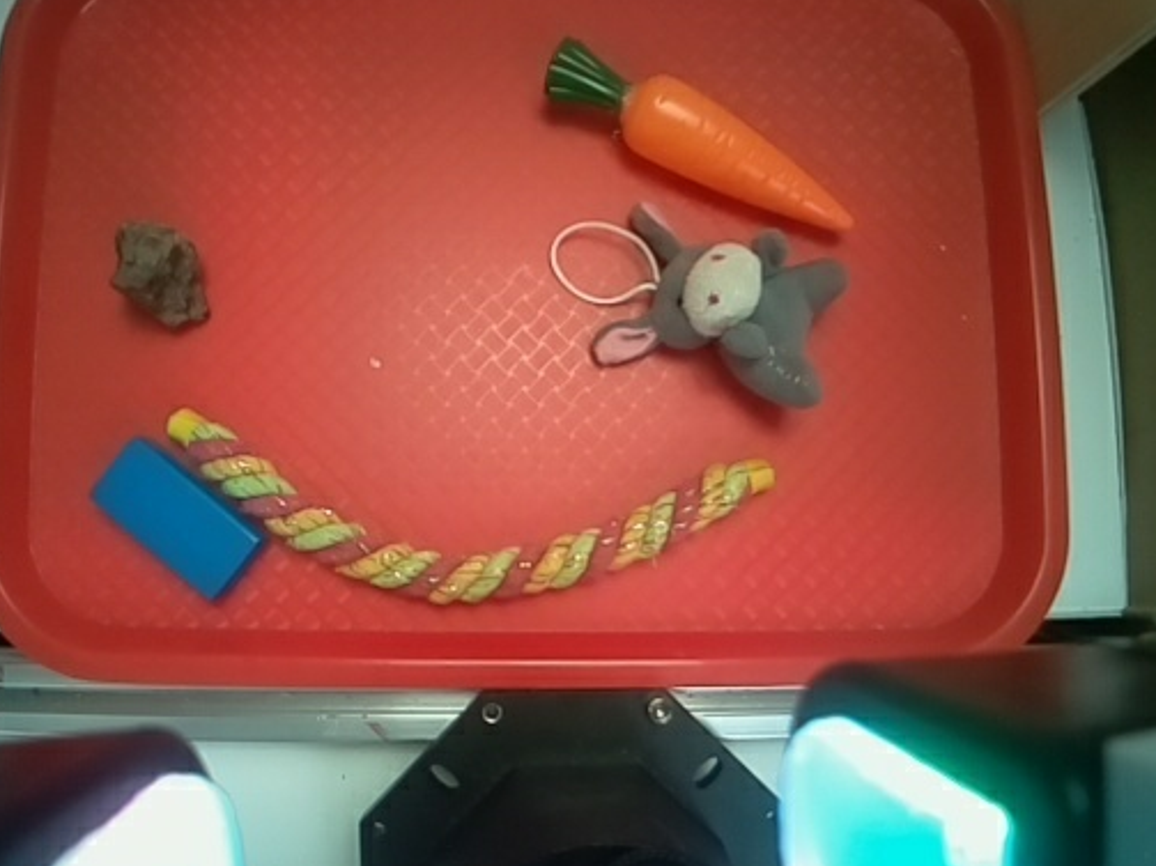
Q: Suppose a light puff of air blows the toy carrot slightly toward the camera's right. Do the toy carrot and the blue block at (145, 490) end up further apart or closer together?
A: further apart
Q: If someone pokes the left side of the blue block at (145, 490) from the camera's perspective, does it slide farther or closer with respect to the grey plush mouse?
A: closer
